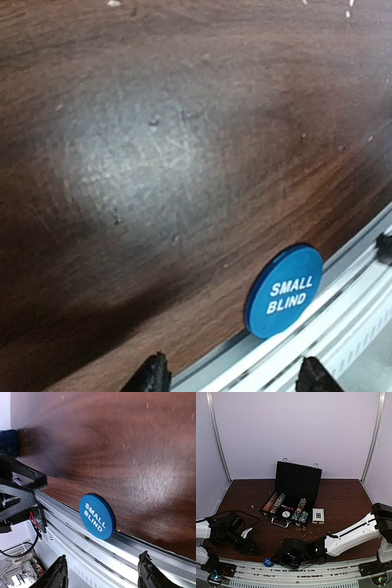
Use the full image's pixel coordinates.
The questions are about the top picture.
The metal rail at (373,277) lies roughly 16.8 centimetres from the fingertips.
